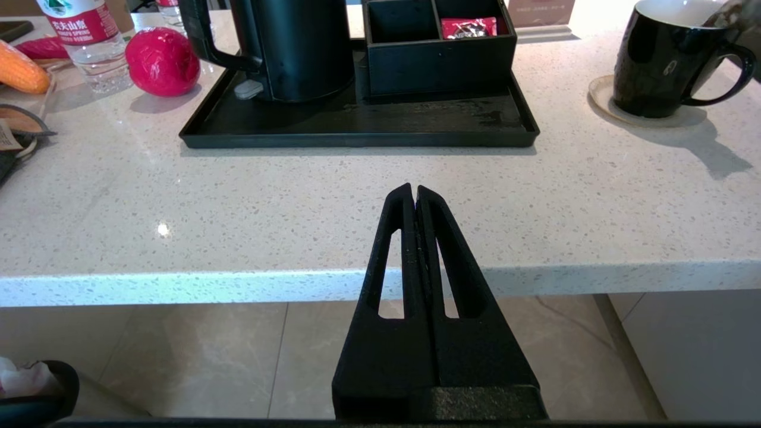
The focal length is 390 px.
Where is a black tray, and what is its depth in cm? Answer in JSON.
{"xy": [471, 119], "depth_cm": 41.1}
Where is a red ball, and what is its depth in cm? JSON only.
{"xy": [162, 60], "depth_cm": 42.8}
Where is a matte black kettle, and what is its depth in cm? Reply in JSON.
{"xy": [294, 58], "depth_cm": 40.8}
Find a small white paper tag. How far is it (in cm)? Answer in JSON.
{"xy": [9, 144], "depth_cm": 37.6}
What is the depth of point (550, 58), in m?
0.52
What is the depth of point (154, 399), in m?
1.10
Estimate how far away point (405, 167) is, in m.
0.36
